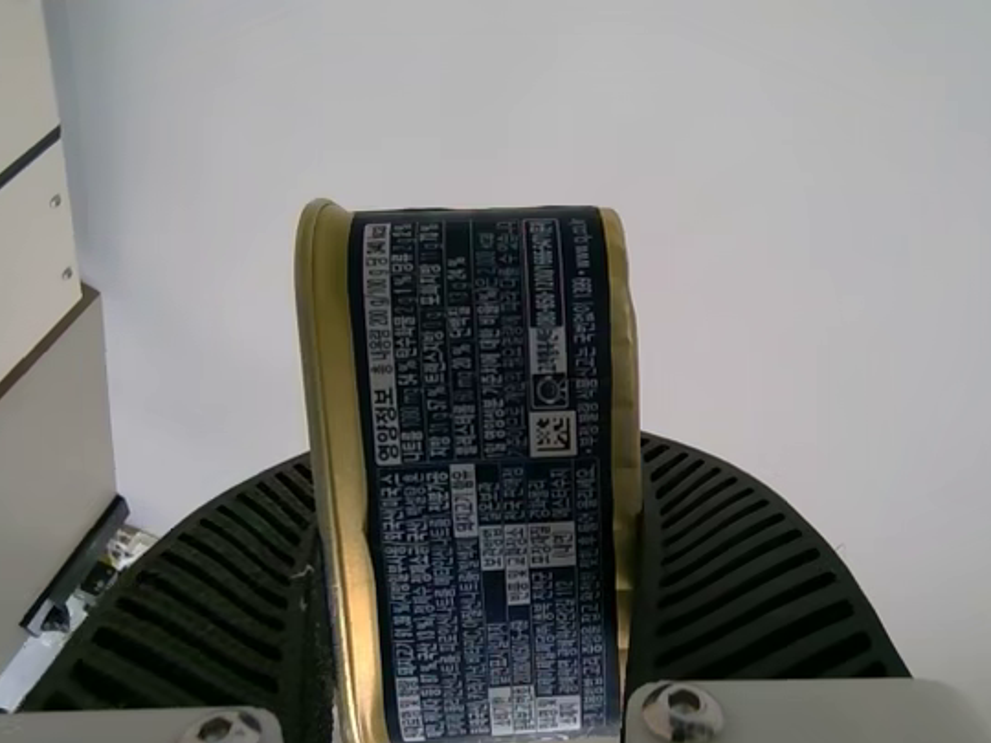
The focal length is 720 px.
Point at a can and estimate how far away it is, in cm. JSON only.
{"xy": [468, 338], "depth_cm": 10.1}
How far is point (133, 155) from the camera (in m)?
0.715
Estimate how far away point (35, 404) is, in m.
0.936
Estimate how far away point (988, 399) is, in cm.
69.8
